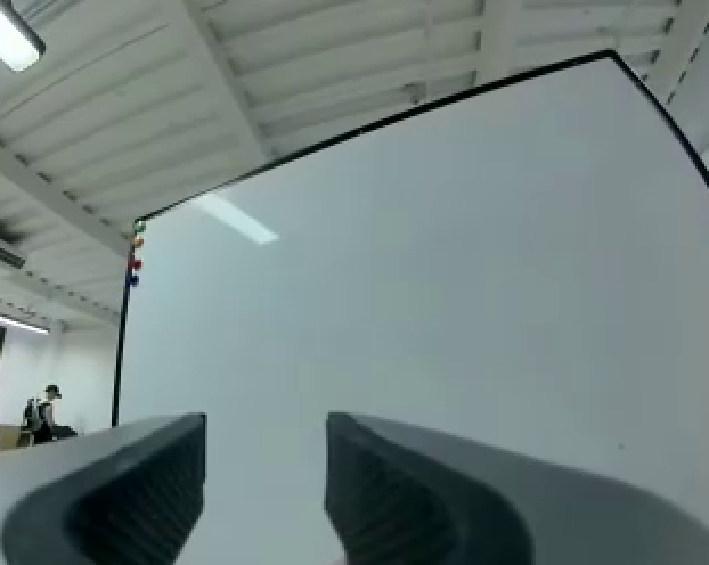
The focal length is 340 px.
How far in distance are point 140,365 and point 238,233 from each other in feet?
1.187

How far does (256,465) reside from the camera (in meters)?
0.518

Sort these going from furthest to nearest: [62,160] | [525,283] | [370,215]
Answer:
[62,160] > [370,215] > [525,283]

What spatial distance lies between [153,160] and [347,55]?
1533mm

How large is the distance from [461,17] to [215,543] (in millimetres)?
2396

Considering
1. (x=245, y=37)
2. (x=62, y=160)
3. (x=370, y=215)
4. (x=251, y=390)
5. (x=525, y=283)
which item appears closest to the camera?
(x=525, y=283)

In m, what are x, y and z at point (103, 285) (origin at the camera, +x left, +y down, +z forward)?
(3.262, 0.115, 3.760)

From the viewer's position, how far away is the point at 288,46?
1.591 meters

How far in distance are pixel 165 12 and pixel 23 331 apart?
6.617 metres

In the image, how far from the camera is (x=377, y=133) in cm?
66.7

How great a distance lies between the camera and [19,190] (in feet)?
5.539

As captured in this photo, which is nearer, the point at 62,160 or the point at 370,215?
the point at 370,215

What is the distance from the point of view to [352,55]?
1742 millimetres

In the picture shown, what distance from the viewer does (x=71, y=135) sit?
1.641 meters

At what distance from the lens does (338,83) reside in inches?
75.06

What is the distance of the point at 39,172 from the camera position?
181.1 cm

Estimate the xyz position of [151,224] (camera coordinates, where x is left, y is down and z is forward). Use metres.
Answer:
(0.516, -0.145, 0.770)

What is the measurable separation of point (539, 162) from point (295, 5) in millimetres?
1535

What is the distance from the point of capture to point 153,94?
159.5 centimetres

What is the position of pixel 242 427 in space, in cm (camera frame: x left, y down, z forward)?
(17.8, 24.9, 54.5)

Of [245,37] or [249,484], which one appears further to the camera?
[245,37]

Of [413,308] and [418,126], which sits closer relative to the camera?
[413,308]

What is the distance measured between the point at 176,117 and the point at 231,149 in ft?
1.536
